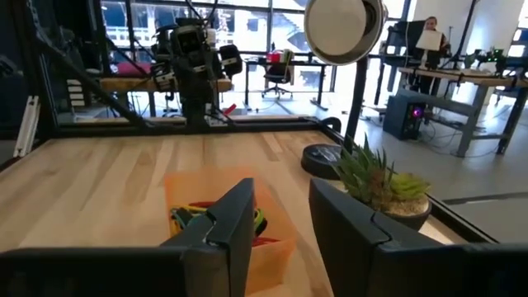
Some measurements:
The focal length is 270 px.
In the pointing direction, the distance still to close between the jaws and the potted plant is eight inches.
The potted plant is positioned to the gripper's right.
